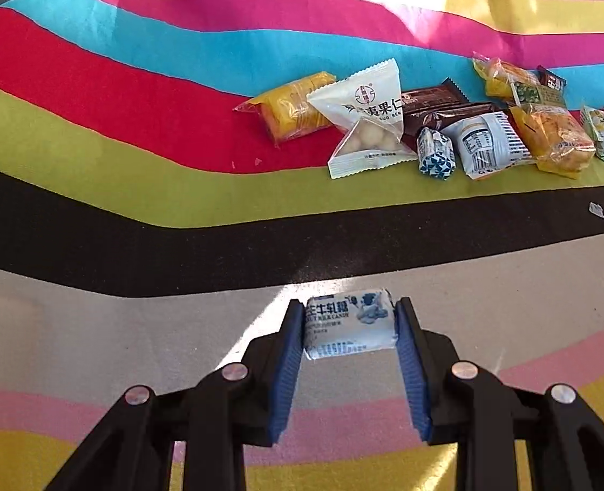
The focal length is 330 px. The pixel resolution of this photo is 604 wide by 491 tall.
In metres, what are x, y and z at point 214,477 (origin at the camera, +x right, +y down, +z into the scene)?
(-0.017, 0.041, 0.047)

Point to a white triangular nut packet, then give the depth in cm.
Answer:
(368, 121), 19.2 cm

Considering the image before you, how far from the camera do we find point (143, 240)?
17.6 cm

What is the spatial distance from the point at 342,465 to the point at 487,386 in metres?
0.072

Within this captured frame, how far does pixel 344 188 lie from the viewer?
0.652ft

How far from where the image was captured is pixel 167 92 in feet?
0.647

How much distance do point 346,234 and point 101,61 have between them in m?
0.196

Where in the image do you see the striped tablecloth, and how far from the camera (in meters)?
(82, 174), 0.147 meters

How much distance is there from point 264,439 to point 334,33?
279 mm

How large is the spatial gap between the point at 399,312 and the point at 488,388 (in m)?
0.044

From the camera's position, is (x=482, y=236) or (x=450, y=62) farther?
(x=450, y=62)

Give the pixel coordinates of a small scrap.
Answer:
(595, 209)

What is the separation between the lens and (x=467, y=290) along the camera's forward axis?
14.5 cm

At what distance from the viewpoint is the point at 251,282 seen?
164 mm

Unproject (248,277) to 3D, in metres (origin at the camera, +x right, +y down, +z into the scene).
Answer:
(-0.027, 0.016, 0.166)

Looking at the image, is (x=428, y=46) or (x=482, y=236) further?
(x=428, y=46)

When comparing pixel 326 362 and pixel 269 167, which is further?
pixel 269 167

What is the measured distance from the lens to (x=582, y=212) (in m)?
0.162

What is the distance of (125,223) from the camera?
170 millimetres

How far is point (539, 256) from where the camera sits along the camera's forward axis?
149mm

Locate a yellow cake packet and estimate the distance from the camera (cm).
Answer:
(291, 112), 20.0 cm
